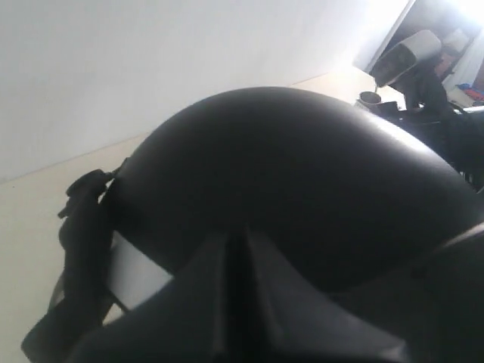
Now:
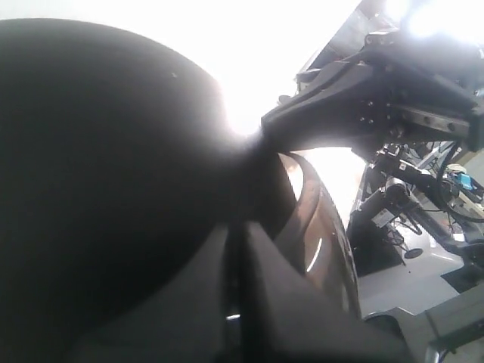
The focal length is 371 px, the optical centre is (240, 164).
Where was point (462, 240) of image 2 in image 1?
out of view
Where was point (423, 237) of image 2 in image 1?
out of view
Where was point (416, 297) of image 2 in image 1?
out of view
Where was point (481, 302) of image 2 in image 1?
out of view
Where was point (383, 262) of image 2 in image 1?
out of view
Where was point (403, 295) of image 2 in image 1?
out of view
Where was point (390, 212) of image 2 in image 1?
out of view
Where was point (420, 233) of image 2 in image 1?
out of view
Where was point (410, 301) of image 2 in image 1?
out of view
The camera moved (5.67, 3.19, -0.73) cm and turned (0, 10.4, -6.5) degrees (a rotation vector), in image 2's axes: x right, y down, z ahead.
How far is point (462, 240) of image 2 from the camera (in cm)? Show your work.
Match in image 1: out of view, so can't triangulate
Depth ≈ 110.2 cm
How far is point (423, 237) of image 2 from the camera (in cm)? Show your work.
Match in image 1: out of view, so can't triangulate
Depth ≈ 127.5 cm
